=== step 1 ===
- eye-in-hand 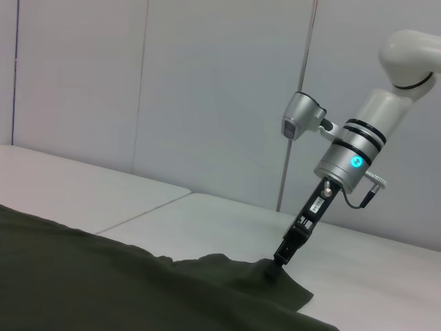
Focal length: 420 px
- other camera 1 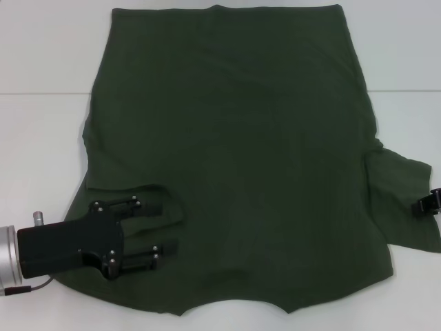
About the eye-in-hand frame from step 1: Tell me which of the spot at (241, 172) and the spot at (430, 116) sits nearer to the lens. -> The spot at (430, 116)
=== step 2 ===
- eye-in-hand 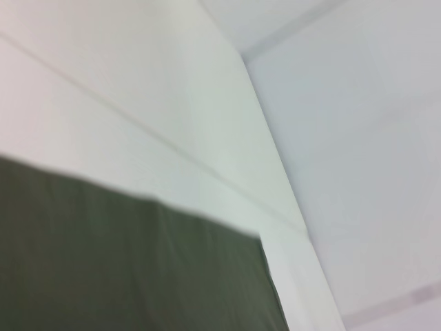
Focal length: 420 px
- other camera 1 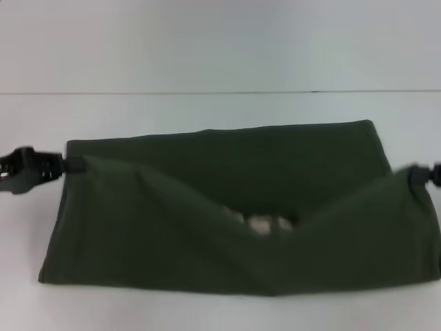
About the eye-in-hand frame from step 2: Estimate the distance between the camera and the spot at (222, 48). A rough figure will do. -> 42 inches
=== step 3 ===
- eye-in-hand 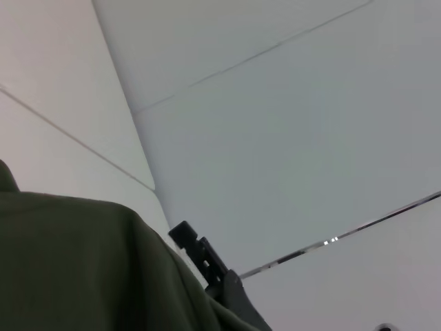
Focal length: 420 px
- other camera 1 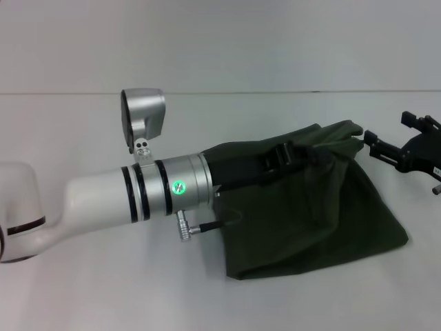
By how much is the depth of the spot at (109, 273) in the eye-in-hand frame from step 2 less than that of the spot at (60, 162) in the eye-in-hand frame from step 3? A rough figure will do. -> 4 inches
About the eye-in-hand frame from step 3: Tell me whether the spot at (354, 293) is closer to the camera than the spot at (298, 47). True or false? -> True
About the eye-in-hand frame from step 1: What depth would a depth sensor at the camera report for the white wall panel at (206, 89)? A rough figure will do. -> 35 inches
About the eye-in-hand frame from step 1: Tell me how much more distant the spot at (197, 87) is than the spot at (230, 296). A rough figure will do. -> 17 inches
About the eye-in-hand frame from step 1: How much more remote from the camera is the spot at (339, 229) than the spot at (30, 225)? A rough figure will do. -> 8 inches
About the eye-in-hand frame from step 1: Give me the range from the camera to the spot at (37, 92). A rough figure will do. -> 42 inches
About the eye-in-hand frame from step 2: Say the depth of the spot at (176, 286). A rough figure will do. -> 16 inches
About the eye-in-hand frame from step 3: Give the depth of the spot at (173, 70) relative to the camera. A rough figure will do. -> 31 inches
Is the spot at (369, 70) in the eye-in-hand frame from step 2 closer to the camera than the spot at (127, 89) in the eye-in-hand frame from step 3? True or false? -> False
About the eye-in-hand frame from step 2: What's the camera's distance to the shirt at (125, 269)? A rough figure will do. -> 13 inches
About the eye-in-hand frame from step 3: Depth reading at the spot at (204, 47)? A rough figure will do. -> 31 inches
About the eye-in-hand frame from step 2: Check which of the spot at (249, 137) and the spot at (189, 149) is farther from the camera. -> The spot at (249, 137)
